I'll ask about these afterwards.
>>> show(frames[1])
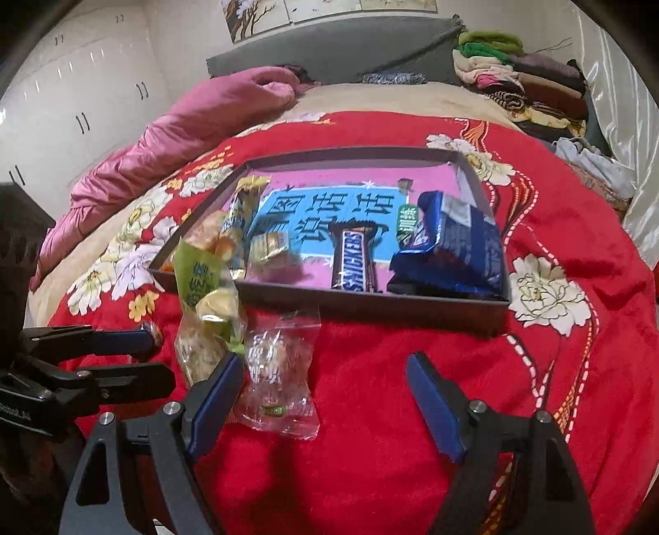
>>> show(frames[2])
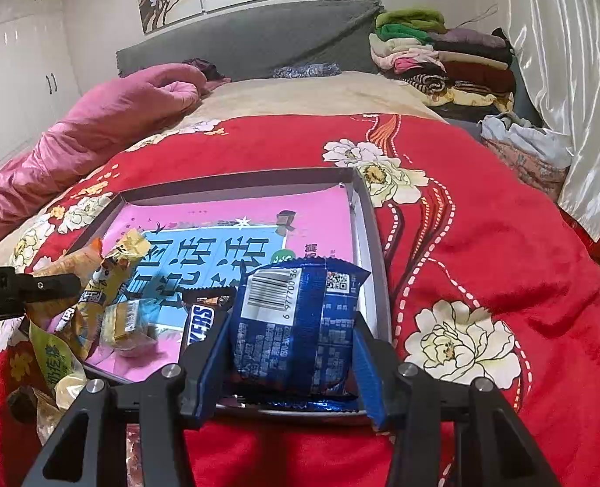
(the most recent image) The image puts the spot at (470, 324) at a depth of 0.16 meters.
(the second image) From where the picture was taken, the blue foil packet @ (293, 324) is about 0.10 meters away.
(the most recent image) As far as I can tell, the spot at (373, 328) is 0.15 meters from the camera.
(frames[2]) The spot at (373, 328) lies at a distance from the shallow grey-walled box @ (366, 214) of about 0.10 meters.
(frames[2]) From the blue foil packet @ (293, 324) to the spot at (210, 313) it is 0.07 meters.
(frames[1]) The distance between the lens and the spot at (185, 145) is 0.59 meters.
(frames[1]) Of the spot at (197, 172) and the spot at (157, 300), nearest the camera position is the spot at (157, 300).
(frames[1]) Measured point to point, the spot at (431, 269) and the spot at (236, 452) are 0.15 meters apart.
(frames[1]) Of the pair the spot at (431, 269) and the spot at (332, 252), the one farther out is the spot at (332, 252).
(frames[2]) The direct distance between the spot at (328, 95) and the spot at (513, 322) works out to 0.87 meters.
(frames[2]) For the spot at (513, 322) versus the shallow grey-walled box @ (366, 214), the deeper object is the shallow grey-walled box @ (366, 214).
